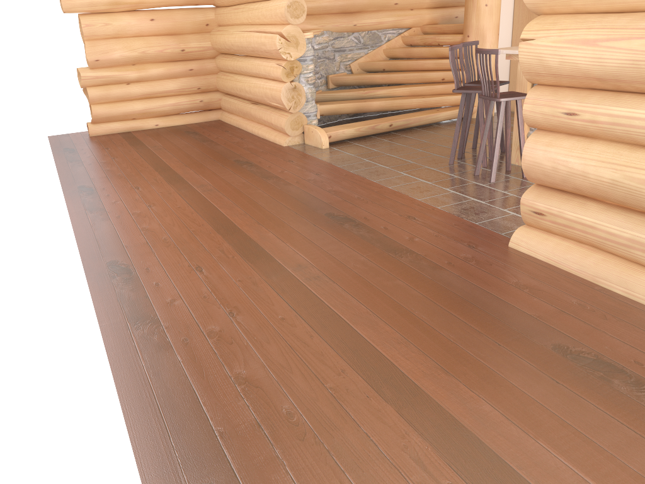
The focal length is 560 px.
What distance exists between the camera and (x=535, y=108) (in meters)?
3.87

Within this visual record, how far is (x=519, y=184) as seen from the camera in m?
5.69

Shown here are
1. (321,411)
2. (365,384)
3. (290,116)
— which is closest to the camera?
(321,411)

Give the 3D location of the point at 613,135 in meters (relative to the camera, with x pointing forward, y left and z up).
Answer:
(3.40, -1.77, 0.65)

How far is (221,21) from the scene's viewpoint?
9.74m

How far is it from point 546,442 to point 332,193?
378 cm

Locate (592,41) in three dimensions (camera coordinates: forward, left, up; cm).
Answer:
(335, -162, 120)

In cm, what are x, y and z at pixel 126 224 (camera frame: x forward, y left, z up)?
(526, 185, 17)

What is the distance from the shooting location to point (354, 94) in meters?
8.89

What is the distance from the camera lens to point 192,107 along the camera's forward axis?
1028 cm

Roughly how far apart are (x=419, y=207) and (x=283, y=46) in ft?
11.7

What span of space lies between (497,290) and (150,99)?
815 cm

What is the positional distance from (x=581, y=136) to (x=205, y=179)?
4234mm

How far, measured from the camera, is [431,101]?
8.88 meters

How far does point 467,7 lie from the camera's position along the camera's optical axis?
28.8ft

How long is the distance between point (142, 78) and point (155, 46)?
59 centimetres

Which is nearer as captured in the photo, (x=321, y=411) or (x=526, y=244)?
(x=321, y=411)

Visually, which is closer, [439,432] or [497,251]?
[439,432]

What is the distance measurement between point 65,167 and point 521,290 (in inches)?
250

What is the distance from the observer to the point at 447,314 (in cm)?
336

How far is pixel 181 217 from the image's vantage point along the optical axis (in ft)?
17.5

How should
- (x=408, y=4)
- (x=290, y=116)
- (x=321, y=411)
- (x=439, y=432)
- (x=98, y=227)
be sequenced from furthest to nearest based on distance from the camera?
1. (x=408, y=4)
2. (x=290, y=116)
3. (x=98, y=227)
4. (x=321, y=411)
5. (x=439, y=432)

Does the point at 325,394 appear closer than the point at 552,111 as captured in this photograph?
Yes
